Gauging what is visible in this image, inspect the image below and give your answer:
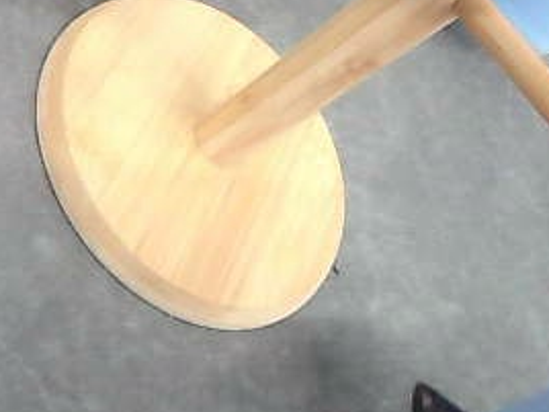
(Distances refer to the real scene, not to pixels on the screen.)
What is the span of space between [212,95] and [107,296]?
0.11m

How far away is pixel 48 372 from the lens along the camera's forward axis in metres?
0.31

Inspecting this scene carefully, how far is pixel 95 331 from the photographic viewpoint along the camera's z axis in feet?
1.09

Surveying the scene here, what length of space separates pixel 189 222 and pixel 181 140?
0.122 ft

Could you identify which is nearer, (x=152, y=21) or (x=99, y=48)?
(x=99, y=48)

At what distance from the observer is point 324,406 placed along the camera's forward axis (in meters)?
0.39

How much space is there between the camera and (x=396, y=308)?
444 mm

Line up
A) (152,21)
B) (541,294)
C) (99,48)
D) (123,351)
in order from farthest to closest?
(541,294) > (152,21) > (99,48) > (123,351)

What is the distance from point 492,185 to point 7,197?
0.30 metres

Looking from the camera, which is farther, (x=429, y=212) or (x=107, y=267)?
(x=429, y=212)

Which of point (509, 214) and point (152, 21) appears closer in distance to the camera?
point (152, 21)

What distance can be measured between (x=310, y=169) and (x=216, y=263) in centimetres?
8.0

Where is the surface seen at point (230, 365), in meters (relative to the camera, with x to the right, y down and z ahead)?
(-0.017, 0.063, 0.366)

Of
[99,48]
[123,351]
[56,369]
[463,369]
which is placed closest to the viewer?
[56,369]

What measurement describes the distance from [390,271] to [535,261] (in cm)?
12.1

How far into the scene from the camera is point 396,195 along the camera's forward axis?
1.572ft

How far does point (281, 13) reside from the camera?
480 millimetres

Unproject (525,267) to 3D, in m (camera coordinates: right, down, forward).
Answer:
(0.136, 0.033, 0.526)

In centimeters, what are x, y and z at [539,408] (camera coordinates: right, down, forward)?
(8.8, 6.7, 32.2)

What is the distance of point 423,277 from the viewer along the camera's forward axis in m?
0.47

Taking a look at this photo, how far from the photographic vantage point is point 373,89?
0.50m

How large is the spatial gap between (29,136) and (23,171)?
0.051 feet

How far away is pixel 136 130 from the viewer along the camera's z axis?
365 mm
